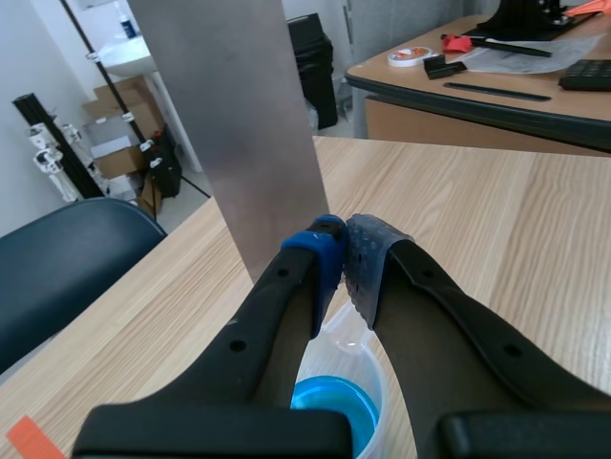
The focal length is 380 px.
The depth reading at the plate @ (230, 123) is 0.14 m.
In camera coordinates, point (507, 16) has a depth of 0.77 m.
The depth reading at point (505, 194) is 0.42 m.
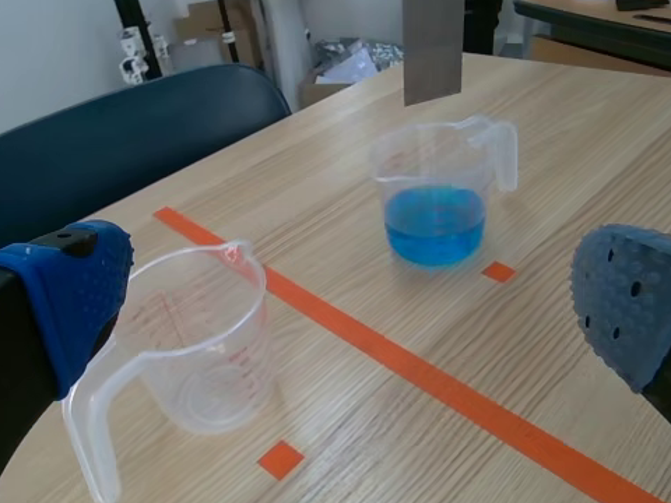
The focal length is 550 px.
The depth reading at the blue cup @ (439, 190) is 0.38 m.
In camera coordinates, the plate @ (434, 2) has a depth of 0.32 m.
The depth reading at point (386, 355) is 0.37 m.
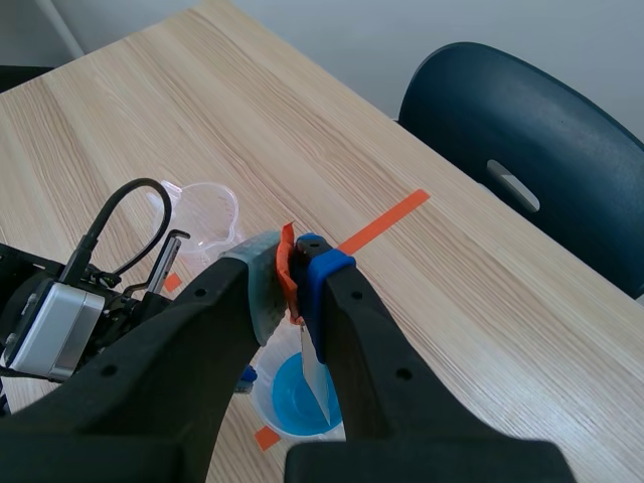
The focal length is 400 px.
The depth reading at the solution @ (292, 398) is 0.39 m.
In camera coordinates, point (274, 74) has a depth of 0.68 m.
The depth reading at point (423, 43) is 0.86 m.
